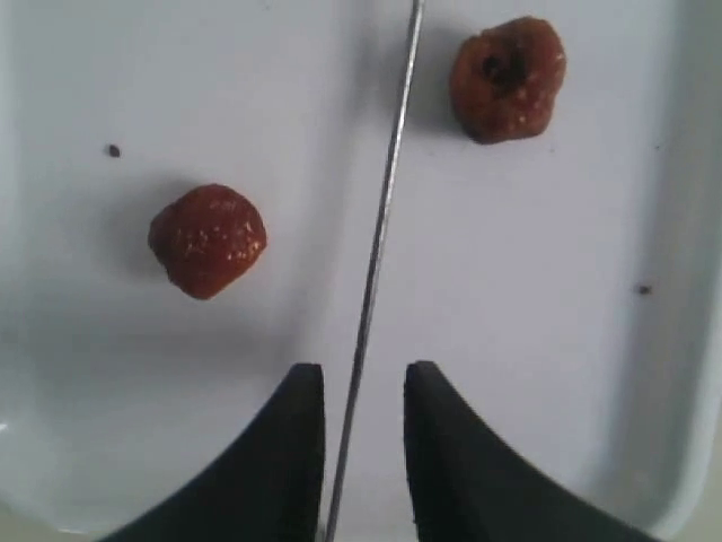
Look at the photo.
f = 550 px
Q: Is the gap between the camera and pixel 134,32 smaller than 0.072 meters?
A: Nope
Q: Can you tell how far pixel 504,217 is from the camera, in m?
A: 0.135
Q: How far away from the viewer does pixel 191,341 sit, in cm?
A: 14.6
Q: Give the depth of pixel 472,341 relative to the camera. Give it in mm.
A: 142
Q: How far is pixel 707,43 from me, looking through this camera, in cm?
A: 12.5
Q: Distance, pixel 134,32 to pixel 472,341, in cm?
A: 11.0
